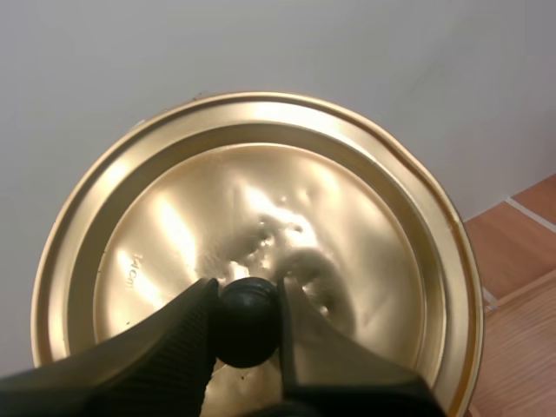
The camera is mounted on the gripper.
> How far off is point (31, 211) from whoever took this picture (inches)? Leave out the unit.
12.9
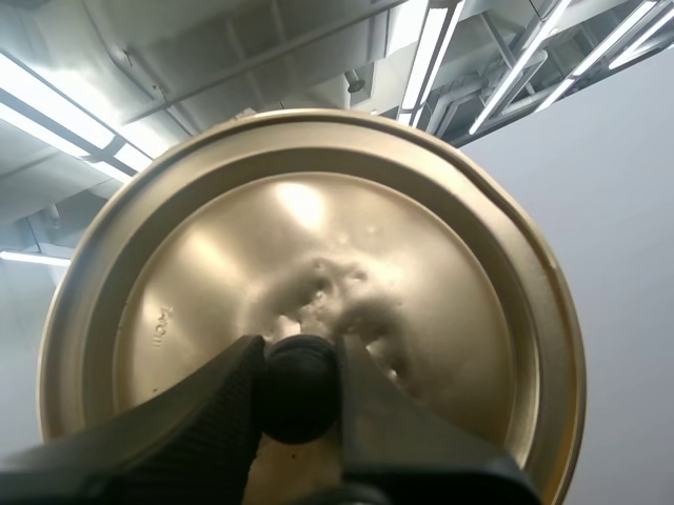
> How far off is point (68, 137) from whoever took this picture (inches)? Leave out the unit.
75.8
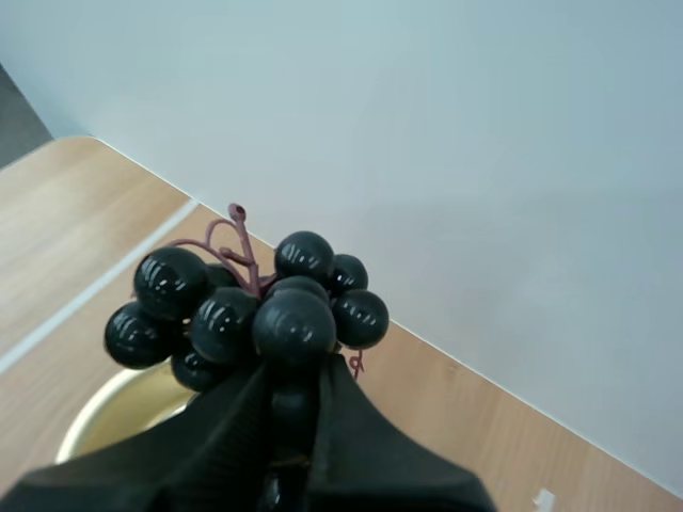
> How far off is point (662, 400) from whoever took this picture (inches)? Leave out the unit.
10.7
